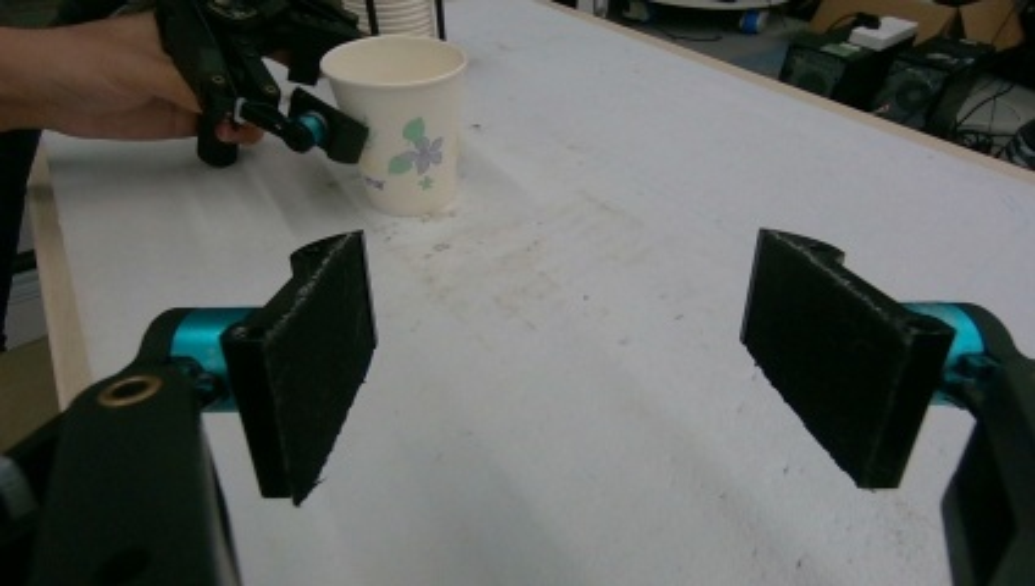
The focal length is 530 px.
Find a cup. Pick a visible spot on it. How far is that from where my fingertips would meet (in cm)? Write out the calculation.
Where the fingertips would meet: pixel (558, 323), depth ≈ 11.2 cm
Cup: pixel (411, 159), depth ≈ 28.1 cm
Ahead = object depth − fingertip depth = 28.1 − 11.2 = 16.9 cm
Right of the fingertips ≈ -6.5 cm
Down from the fingertips ≈ -7.7 cm
Distance = √(ahead² + right² + down²) = √(16.9² + (-6.5)² + (-7.7)²) = 19.7 cm
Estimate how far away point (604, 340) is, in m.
0.24
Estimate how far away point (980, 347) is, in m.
0.07
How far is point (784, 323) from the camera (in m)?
0.09
